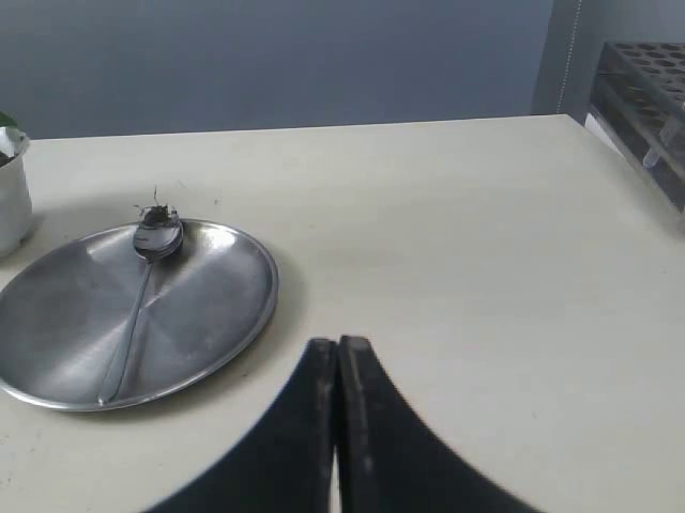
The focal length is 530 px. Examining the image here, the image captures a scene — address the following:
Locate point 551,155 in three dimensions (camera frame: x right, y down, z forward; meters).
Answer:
(0.238, -0.090, 0.599)

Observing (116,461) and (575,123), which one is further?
(575,123)

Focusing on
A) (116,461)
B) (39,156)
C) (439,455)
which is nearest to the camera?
(439,455)

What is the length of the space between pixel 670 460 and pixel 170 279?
1.160ft

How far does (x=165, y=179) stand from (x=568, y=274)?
409mm

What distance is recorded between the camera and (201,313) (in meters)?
0.39

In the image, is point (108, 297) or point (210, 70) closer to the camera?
point (108, 297)

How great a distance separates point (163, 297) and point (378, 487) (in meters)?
0.37

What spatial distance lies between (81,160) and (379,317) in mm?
417

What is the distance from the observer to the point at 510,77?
3.111ft

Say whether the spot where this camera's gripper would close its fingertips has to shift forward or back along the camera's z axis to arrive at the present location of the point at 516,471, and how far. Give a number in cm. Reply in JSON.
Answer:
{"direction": "forward", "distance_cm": 17.0}

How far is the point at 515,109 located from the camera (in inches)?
38.80

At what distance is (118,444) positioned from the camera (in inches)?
12.11

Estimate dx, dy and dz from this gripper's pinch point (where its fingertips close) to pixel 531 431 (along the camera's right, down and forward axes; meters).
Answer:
(0.111, 0.083, 0.190)

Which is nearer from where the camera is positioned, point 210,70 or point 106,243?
point 106,243

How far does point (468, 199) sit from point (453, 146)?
0.390 ft

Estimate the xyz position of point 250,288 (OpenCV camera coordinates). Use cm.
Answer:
(-6.9, 4.0, 40.3)

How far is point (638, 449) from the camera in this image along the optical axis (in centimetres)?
29.9

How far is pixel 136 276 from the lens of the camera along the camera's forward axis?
0.42m

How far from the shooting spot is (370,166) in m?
0.59

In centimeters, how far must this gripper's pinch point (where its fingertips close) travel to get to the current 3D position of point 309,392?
3.1

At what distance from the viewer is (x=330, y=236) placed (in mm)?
475

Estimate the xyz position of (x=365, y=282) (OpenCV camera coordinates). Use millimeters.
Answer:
(20, 38, 421)

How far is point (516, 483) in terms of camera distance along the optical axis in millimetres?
284

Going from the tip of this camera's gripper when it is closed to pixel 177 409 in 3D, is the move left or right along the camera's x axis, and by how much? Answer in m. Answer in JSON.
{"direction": "left", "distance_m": 0.100}

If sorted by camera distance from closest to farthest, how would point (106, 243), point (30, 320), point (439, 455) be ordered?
point (439, 455) → point (30, 320) → point (106, 243)

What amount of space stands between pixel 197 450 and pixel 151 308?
12.8cm
